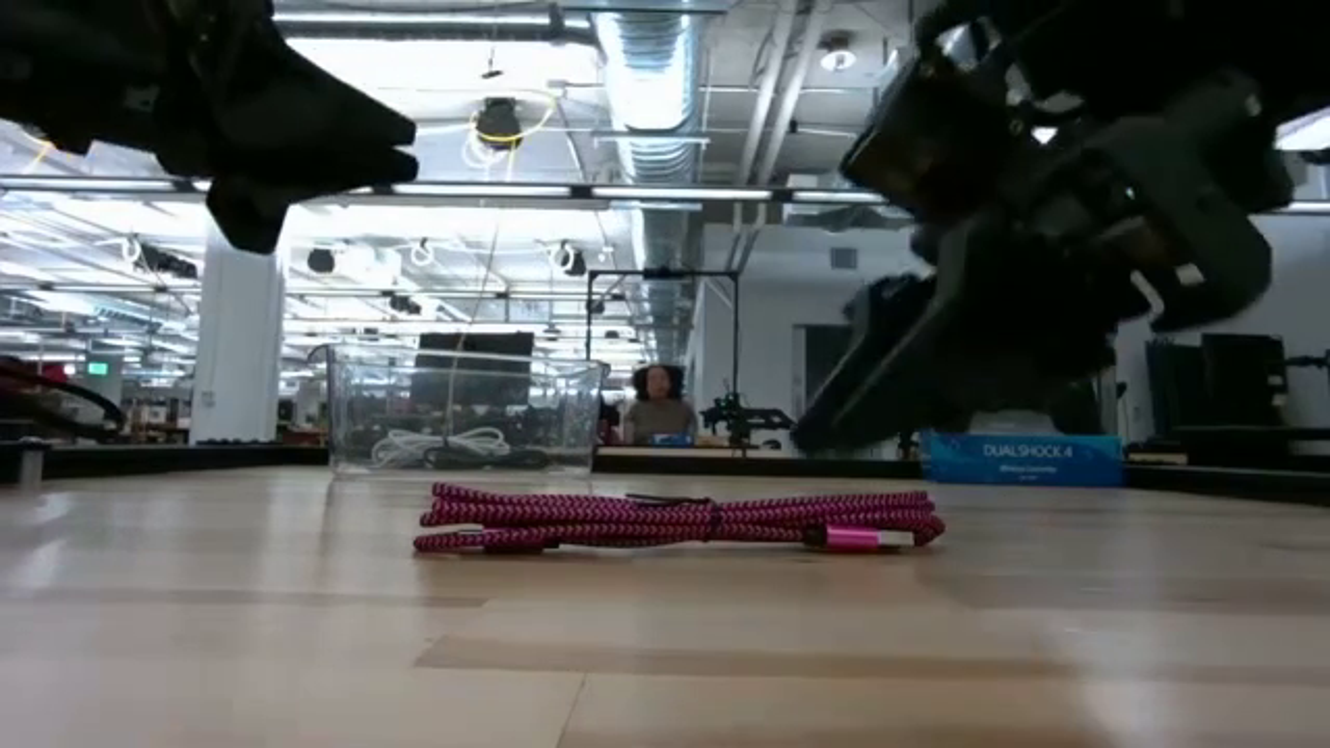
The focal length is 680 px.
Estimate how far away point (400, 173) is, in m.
0.335
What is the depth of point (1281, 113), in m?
0.272
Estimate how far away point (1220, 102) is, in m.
0.239
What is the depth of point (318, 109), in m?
0.293
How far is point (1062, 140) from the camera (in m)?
0.165
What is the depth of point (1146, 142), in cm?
16.1
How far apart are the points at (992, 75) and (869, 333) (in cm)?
10.3
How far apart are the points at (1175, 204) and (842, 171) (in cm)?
13.2
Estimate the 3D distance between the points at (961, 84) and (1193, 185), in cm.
7.9
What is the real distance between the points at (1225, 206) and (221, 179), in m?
0.385
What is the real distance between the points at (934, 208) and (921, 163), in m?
0.027
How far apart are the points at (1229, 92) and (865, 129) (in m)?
0.129
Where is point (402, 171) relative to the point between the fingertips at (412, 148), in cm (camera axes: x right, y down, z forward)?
-0.8, 0.9, 0.7
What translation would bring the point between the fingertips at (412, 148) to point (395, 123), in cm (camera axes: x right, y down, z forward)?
-0.1, -0.6, -1.7
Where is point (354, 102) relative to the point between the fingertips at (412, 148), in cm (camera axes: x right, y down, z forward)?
-1.6, -1.2, -2.6
